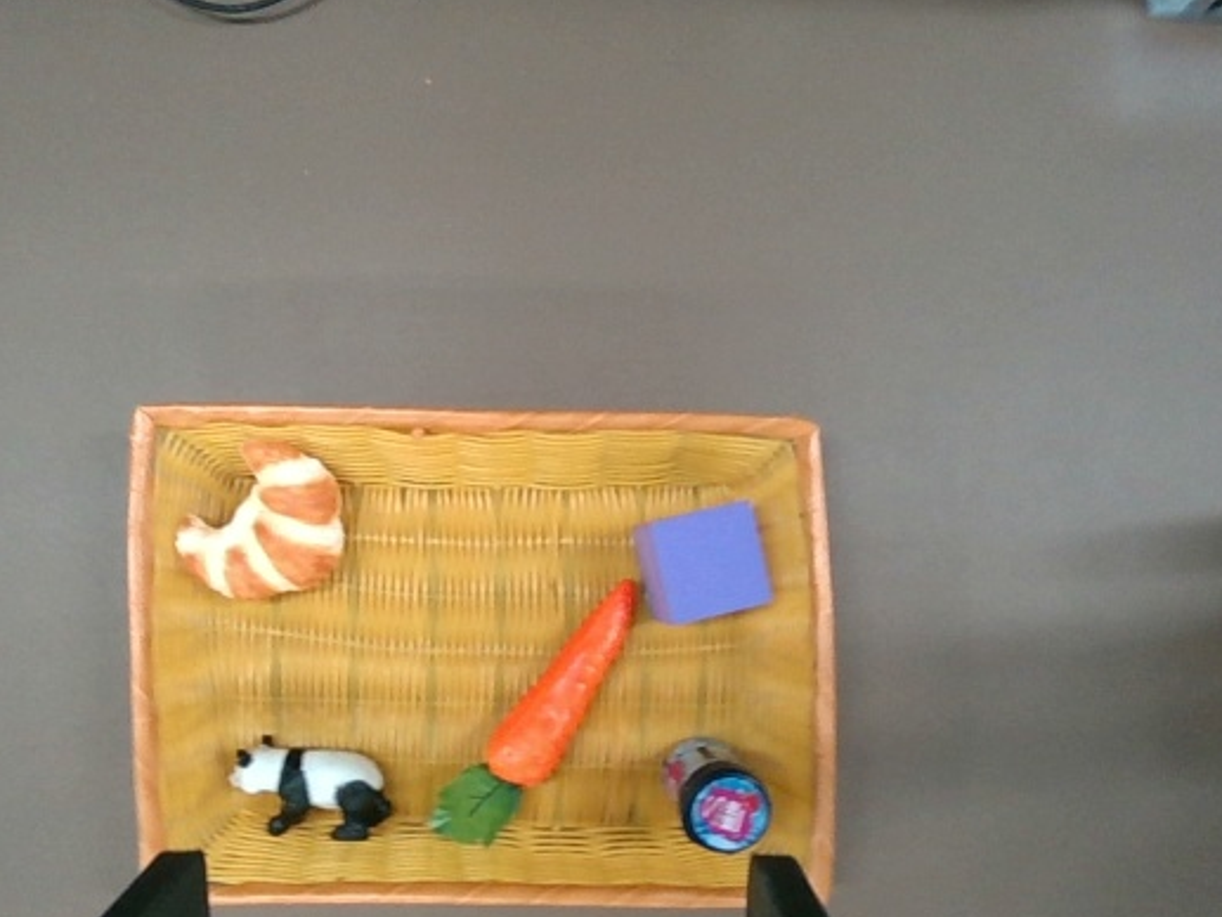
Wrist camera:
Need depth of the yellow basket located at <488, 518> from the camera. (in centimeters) Approximately 58.1 centimeters
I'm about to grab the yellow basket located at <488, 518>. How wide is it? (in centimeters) Approximately 27.6 centimeters
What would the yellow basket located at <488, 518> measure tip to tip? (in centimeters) Approximately 39.7 centimeters
